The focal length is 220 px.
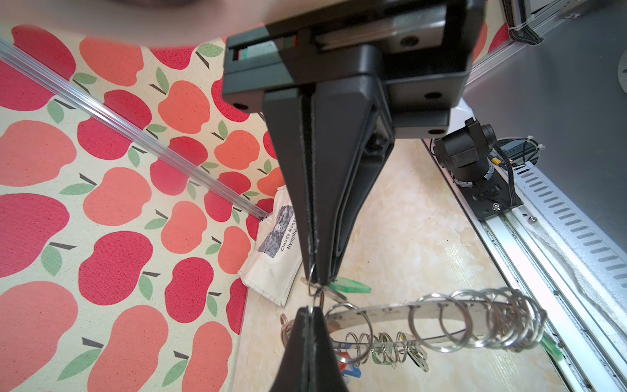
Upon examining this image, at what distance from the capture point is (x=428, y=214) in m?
0.486

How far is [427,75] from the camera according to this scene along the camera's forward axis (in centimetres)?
8.2

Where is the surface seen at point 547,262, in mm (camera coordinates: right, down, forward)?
(358, 98, 329)

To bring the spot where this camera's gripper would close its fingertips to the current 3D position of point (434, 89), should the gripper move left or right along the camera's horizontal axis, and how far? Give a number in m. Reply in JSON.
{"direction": "right", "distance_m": 0.052}

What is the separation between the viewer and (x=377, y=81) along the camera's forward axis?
2.93 inches

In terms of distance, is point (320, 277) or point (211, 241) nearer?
point (320, 277)

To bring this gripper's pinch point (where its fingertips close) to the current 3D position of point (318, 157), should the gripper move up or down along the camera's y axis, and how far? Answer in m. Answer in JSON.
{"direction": "up", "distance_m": 0.063}

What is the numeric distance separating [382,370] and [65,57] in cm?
106.0

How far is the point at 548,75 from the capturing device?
1.515 ft

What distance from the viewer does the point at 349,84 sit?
0.072 meters

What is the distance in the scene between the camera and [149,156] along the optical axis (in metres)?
0.778

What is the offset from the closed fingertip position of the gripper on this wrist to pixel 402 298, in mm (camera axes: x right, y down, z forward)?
(189, 148, 343)

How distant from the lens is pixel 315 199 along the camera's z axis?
0.090 meters

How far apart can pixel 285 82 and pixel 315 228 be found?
0.183 feet

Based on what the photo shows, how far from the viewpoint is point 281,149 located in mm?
91

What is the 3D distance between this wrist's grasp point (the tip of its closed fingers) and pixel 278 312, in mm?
622

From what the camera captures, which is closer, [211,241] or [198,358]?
[198,358]

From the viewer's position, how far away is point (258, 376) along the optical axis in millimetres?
580

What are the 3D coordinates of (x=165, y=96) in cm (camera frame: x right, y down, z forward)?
(-44.0, -27.4, 67.6)

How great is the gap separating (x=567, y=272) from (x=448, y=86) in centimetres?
41.3

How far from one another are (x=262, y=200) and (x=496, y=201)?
0.821 metres

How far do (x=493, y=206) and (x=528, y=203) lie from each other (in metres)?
0.047

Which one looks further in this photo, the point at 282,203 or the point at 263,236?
the point at 263,236

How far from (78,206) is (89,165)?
0.122 metres

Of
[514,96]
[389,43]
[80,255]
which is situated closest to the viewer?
[389,43]

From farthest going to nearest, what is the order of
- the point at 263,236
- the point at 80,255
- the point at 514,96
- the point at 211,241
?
the point at 263,236
the point at 211,241
the point at 80,255
the point at 514,96

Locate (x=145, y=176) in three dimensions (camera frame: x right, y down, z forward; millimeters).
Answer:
(-551, -50, 741)
